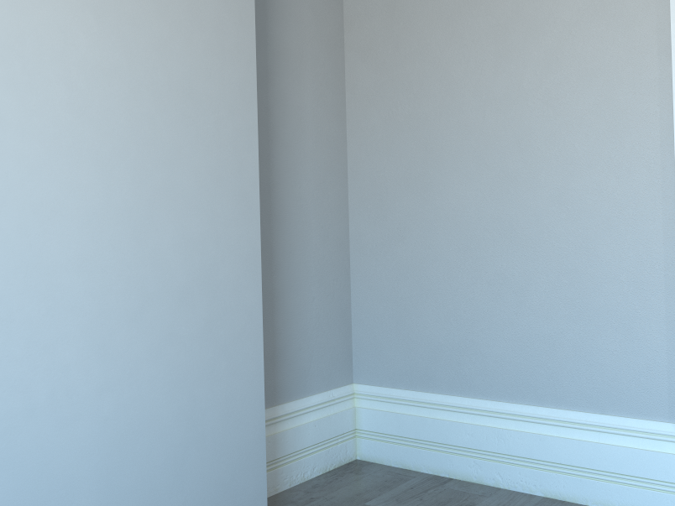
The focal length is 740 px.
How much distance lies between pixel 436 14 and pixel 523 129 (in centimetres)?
69

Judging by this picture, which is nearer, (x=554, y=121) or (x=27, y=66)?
(x=27, y=66)

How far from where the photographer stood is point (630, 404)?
286 cm

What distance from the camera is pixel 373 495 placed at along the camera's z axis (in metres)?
3.13

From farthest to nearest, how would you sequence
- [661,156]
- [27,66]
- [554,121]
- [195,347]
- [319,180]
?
[319,180] > [554,121] > [661,156] > [195,347] > [27,66]

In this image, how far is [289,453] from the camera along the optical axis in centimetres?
325

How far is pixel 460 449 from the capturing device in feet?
10.8

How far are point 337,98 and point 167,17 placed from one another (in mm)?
1296

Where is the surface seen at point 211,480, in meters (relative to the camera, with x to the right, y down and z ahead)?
(-0.43, 0.78, 2.58)

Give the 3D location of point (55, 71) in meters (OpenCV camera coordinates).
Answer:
(-0.80, -0.52, 2.12)

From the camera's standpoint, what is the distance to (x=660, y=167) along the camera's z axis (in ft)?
9.04

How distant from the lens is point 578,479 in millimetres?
2958

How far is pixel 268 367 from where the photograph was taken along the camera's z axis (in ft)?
10.5

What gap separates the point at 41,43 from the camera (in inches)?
82.1

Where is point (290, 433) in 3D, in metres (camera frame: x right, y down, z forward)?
(-0.20, 0.78, 3.25)

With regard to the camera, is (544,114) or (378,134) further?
(378,134)

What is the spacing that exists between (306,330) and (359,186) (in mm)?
750

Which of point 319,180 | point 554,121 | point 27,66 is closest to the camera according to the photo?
point 27,66

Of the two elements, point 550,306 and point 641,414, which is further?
point 550,306

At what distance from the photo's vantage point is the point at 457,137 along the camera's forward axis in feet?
10.8

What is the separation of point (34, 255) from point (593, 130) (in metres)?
2.08

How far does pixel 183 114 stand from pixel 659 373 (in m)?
1.98

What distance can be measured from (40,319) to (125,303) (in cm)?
28
